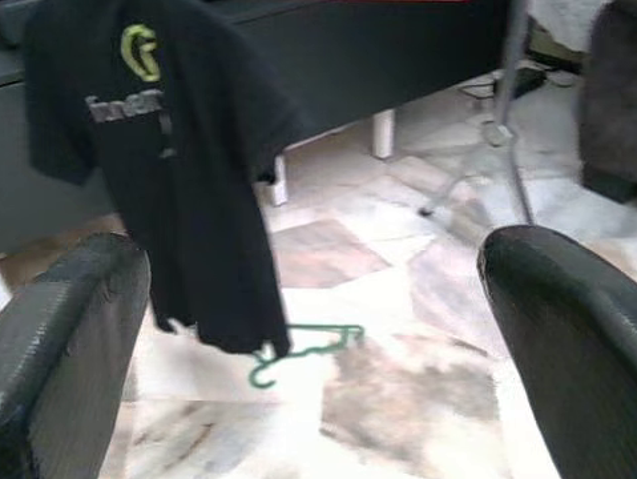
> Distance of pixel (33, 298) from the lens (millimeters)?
Around 70 mm.
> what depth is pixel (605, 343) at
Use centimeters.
About 6.9 cm.
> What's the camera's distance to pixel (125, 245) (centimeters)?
Estimated at 9.4 cm.
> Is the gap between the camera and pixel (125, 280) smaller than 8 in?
yes
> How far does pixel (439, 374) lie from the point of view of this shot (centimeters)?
Its depth is about 103.2 cm.
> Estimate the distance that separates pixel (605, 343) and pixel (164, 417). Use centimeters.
That's roughly 101.2 cm.
